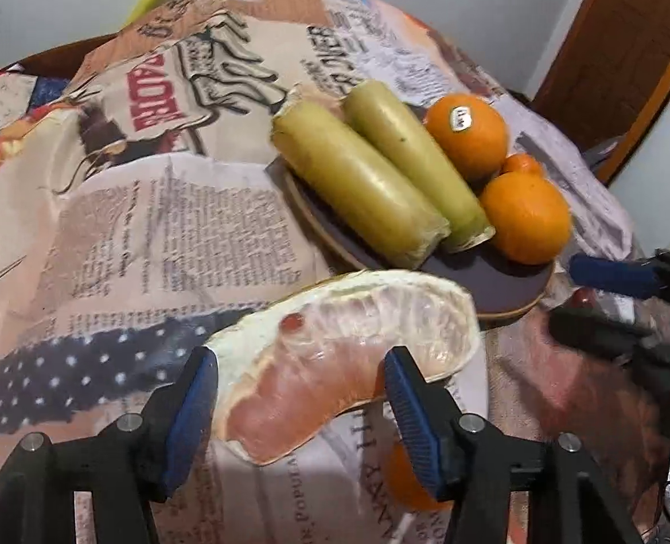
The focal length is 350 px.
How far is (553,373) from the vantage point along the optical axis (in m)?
0.16

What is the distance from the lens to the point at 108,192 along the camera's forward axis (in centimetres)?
16.1

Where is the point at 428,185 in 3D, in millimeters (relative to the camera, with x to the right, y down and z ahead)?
(50, -46, 180)

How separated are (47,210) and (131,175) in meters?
0.07

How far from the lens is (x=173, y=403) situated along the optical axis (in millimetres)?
80

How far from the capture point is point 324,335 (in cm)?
12.5

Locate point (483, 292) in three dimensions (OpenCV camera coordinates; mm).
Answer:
(83, 11, 185)

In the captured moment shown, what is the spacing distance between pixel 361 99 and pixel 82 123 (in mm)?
194

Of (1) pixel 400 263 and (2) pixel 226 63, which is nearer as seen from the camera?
(1) pixel 400 263

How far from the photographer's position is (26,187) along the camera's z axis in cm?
16.5

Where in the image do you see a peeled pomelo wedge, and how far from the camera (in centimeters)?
(348, 353), 12.5 centimeters

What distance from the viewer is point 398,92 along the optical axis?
1.120ft

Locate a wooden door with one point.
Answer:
(646, 10)

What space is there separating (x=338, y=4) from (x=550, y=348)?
22.58 inches

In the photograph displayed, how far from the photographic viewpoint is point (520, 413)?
0.14 metres

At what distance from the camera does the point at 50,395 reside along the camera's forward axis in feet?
0.33

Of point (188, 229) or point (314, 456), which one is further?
point (188, 229)

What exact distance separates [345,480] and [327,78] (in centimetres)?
35.0

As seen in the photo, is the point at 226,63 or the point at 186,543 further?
the point at 226,63
